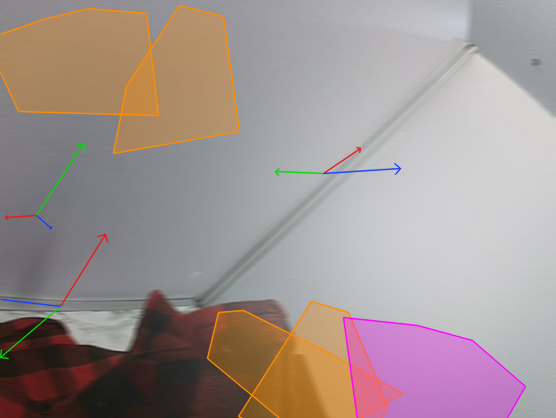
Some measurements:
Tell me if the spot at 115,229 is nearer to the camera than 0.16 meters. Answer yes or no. no
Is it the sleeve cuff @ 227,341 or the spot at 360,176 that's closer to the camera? the sleeve cuff @ 227,341
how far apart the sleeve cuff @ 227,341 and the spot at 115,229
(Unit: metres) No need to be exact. around 0.35 meters
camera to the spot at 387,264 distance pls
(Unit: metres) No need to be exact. around 0.57 meters
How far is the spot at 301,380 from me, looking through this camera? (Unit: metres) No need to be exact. around 0.07 meters
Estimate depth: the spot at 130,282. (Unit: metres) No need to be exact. around 0.48 meters
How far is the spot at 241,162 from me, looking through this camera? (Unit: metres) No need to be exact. around 0.44 meters
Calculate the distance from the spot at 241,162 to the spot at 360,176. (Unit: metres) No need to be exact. around 0.30 meters
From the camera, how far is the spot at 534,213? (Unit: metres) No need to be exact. around 0.44 meters
